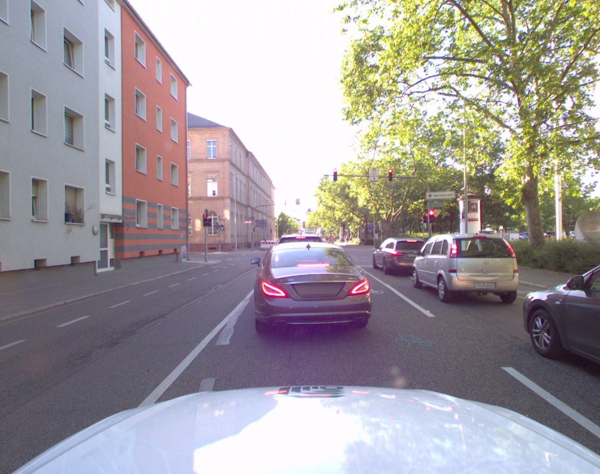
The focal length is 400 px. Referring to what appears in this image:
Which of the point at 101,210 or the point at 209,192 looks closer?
the point at 101,210

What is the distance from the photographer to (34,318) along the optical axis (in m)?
8.62

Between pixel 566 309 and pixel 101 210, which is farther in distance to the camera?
pixel 101 210

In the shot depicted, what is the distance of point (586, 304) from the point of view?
4.28 m

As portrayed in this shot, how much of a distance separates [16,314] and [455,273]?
955 centimetres

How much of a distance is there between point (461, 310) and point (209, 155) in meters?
40.6

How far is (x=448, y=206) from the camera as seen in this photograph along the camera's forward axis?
5349cm

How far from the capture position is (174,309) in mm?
9155

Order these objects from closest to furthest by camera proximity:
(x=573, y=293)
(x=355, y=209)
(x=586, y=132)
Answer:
(x=573, y=293), (x=586, y=132), (x=355, y=209)

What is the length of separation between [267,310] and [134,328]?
297 cm

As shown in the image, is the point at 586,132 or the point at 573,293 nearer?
the point at 573,293

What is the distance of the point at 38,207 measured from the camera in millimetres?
13104

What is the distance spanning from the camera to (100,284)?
13.7m

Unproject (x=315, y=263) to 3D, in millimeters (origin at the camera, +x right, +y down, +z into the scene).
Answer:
(255, 418, 6362)

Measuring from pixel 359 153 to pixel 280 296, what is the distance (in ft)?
151

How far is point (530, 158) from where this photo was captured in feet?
51.9

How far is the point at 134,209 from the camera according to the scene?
19517 millimetres

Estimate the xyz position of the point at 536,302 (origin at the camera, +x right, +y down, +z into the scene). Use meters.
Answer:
(3.07, 0.84, 5.19)

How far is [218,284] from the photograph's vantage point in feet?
44.8

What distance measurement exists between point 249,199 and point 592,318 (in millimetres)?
54347

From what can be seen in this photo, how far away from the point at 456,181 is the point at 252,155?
28.4 m

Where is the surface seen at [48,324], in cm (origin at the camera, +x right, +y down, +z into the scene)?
(-487, 166, 786)

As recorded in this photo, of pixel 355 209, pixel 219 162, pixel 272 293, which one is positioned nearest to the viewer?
pixel 272 293
